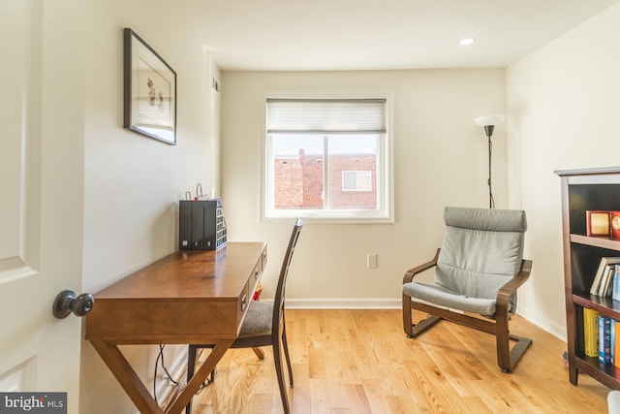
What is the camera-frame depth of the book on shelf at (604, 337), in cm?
162.1
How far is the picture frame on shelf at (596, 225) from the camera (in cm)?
165.4
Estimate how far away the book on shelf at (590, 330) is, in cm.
168.3
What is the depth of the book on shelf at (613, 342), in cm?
159.9
